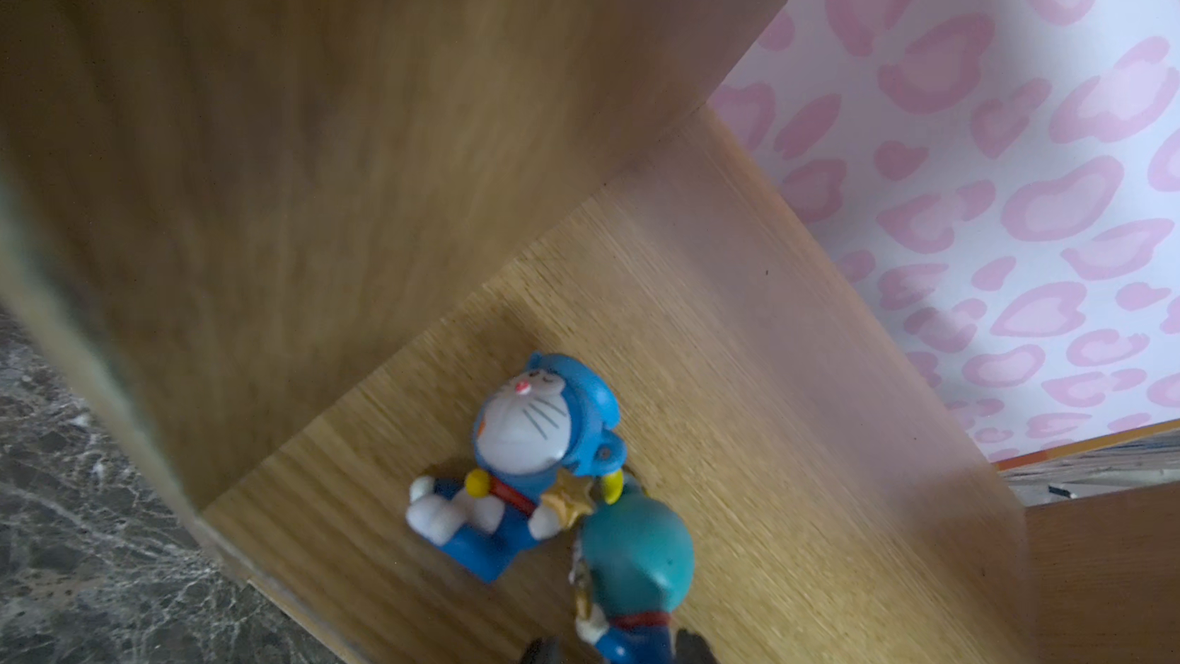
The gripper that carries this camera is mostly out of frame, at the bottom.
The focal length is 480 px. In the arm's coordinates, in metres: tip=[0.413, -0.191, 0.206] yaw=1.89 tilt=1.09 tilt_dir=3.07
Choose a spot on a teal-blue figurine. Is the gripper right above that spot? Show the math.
Teal-blue figurine: pixel (637, 556)
Spot straight below the gripper: (617, 660)
Error right in the picture ~ 0.001 m
Error up in the picture ~ 0.018 m
Picture right, in the arm's axes = (cos(yaw), sin(yaw)) = (cos(1.89), sin(1.89)) = (-0.314, 0.949)
Picture up, in the arm's axes = (-sin(yaw), cos(yaw)) = (-0.949, -0.314)
Move = error right * picture right + error up * picture up = 0.001 * (-0.314, 0.949) + 0.018 * (-0.949, -0.314) = (-0.017, -0.005) m
New position = tip + move = (0.413, -0.191) + (-0.017, -0.005) = (0.396, -0.196) m
Distance to move = sqrt((-0.017)**2 + (-0.005)**2) = 0.018 m
Lined up (within 0.02 m)? 0.018 < 0.02, so yes
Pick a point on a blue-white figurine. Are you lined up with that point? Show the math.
Blue-white figurine: pixel (533, 430)
Spot straight below the gripper: (617, 660)
Error right in the picture ~ -0.024 m
Error up in the picture ~ 0.038 m
Picture right, in the arm's axes = (cos(yaw), sin(yaw)) = (cos(1.89), sin(1.89)) = (-0.314, 0.949)
Picture up, in the arm's axes = (-sin(yaw), cos(yaw)) = (-0.949, -0.314)
Move = error right * picture right + error up * picture up = -0.024 * (-0.314, 0.949) + 0.038 * (-0.949, -0.314) = (-0.029, -0.035) m
New position = tip + move = (0.413, -0.191) + (-0.029, -0.035) = (0.384, -0.226) m
Distance to move = sqrt((-0.029)**2 + (-0.035)**2) = 0.045 m
Lined up (within 0.02 m)? 0.045 >= 0.02, so no
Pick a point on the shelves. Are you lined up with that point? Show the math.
Shelves: pixel (798, 445)
Spot straight below the gripper: (617, 660)
Error right in the picture ~ 0.099 m
Error up in the picture ~ 0.070 m
Picture right, in the arm's axes = (cos(yaw), sin(yaw)) = (cos(1.89), sin(1.89)) = (-0.314, 0.949)
Picture up, in the arm's axes = (-sin(yaw), cos(yaw)) = (-0.949, -0.314)
Move = error right * picture right + error up * picture up = 0.099 * (-0.314, 0.949) + 0.070 * (-0.949, -0.314) = (-0.098, 0.072) m
New position = tip + move = (0.413, -0.191) + (-0.098, 0.072) = (0.315, -0.119) m
Distance to move = sqrt((-0.098)**2 + 0.072**2) = 0.122 m
Lined up (within 0.02 m)? 0.122 >= 0.02, so no
